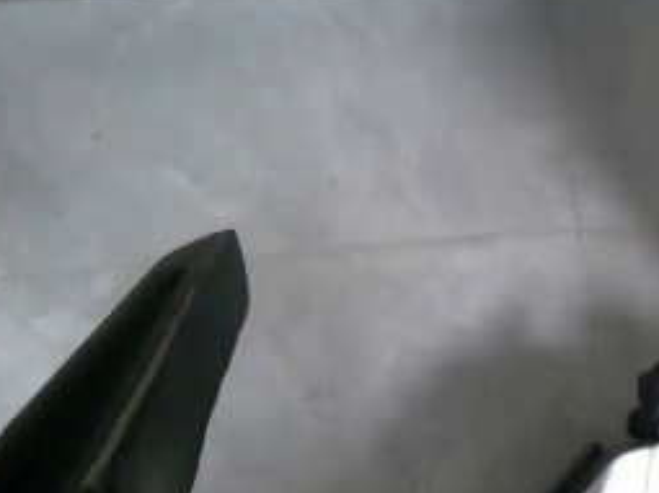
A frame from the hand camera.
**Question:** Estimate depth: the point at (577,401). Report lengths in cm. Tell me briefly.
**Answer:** It's roughly 75.4 centimetres from the lens.

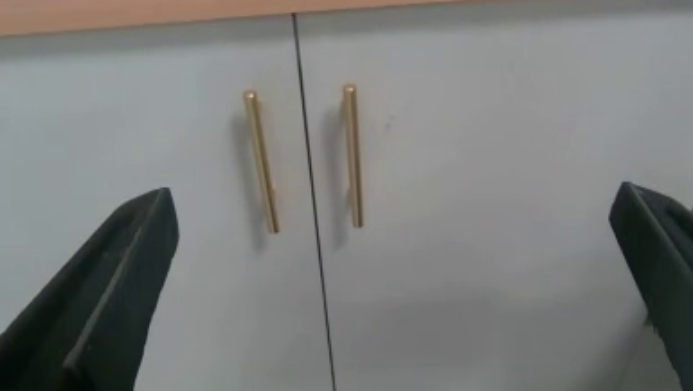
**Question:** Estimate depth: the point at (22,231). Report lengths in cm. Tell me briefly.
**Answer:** It's roughly 55.5 centimetres from the lens.

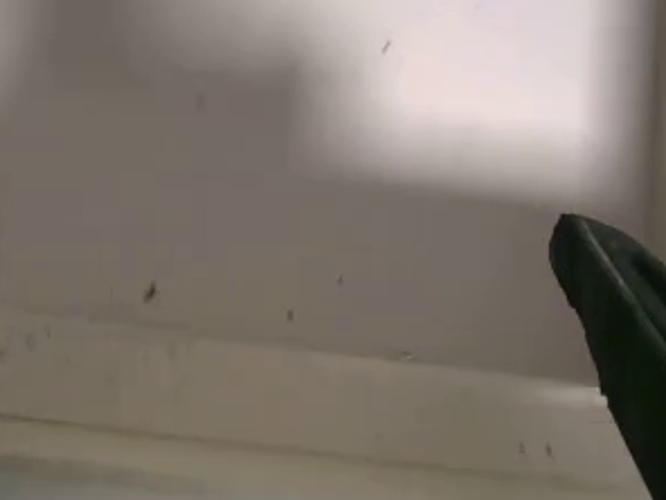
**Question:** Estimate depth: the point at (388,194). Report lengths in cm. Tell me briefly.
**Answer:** It's roughly 29.1 centimetres from the lens.

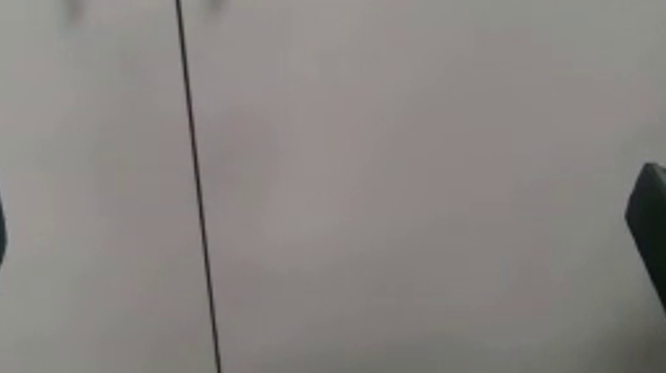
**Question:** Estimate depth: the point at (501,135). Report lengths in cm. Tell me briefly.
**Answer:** It's roughly 58.7 centimetres from the lens.

